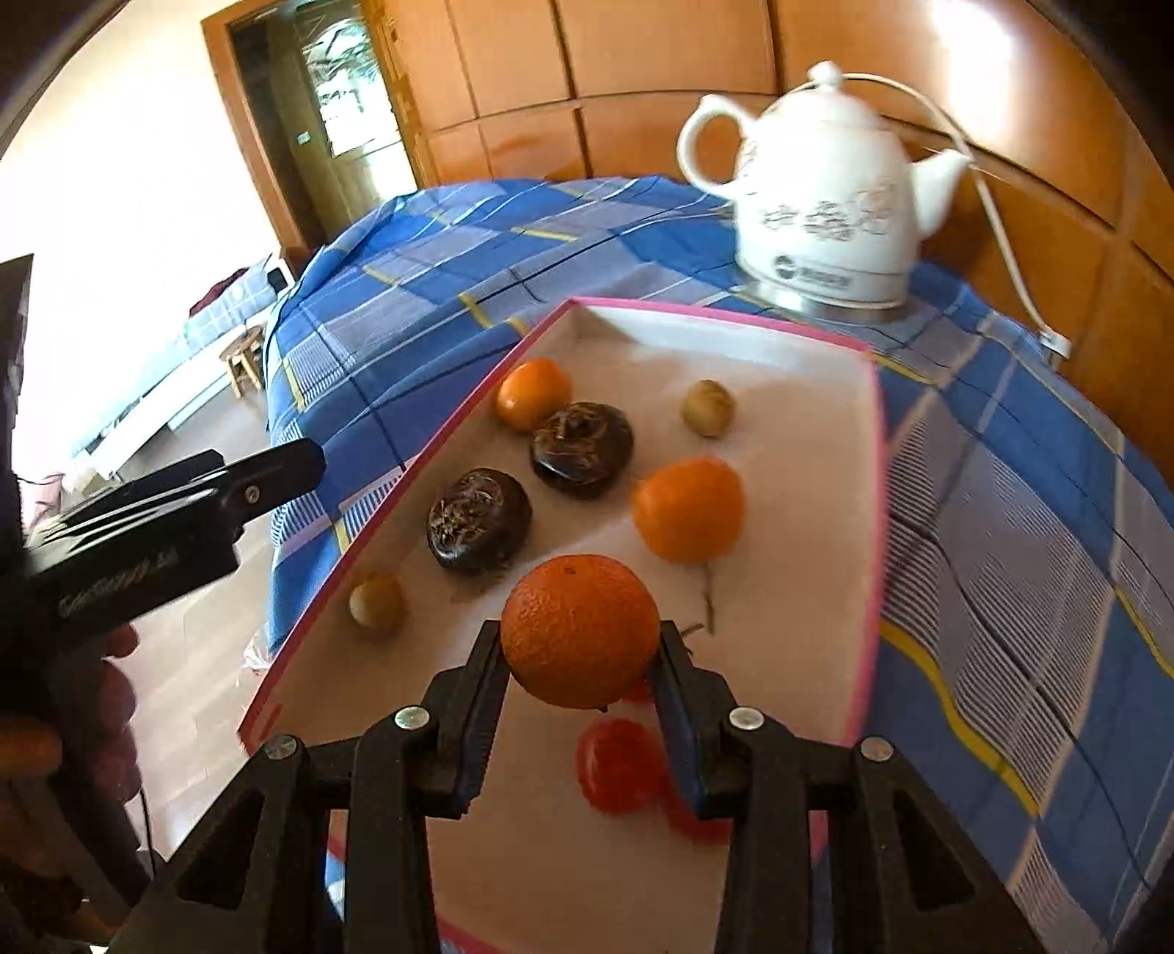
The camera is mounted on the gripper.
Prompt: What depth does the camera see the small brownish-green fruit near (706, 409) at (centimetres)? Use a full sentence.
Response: Along the camera's viewing axis, the small brownish-green fruit near (706, 409) is 19.4 centimetres out.

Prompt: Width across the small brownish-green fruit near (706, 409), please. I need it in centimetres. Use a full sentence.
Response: To grasp the small brownish-green fruit near (706, 409), the gripper must open about 2.4 centimetres.

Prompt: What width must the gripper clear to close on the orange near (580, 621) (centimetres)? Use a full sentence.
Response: The orange near (580, 621) has a width of 3.6 centimetres.

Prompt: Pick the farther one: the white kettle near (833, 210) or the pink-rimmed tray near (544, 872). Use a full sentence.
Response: Of the white kettle near (833, 210) and the pink-rimmed tray near (544, 872), the one sitting further away is the white kettle.

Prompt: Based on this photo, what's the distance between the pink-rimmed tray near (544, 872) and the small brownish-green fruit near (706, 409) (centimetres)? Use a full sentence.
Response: Measured in 3D, the distance from the pink-rimmed tray near (544, 872) to the small brownish-green fruit near (706, 409) is 19.4 centimetres.

